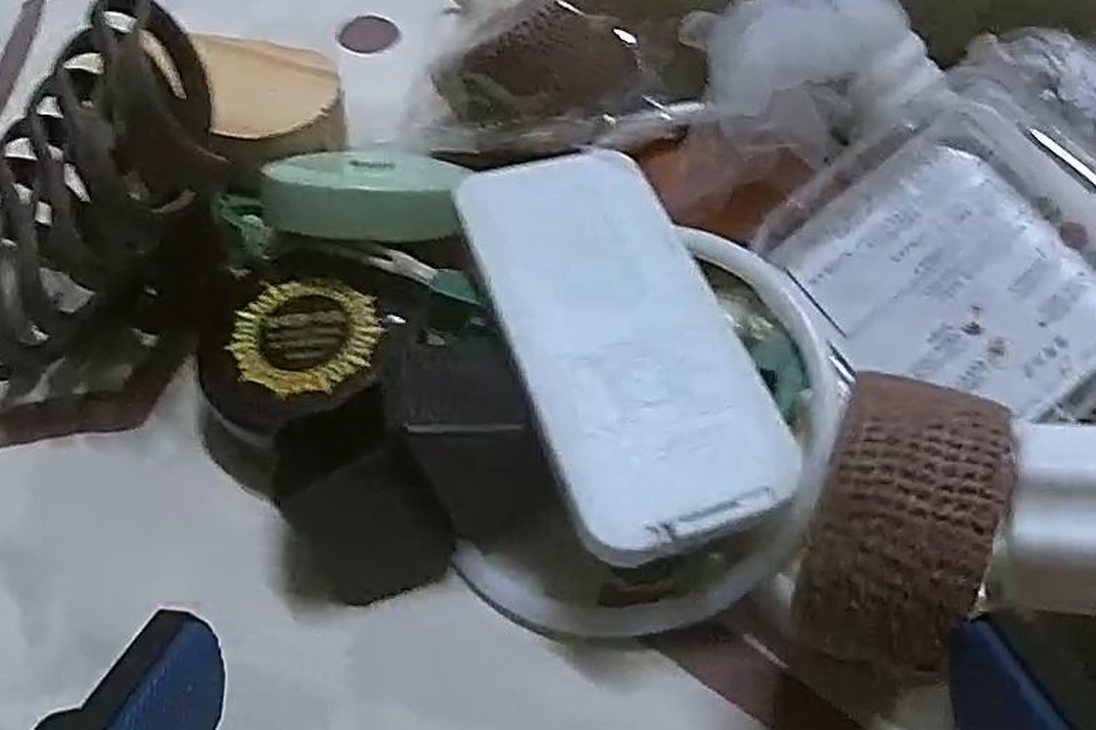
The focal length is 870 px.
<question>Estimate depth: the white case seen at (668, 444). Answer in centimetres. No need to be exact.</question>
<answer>14 cm.</answer>
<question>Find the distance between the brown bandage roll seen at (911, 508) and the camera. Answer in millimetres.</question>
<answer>108 mm.</answer>
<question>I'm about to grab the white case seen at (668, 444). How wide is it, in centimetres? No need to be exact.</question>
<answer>4 cm.</answer>
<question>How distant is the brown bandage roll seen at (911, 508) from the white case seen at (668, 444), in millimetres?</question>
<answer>42 mm.</answer>
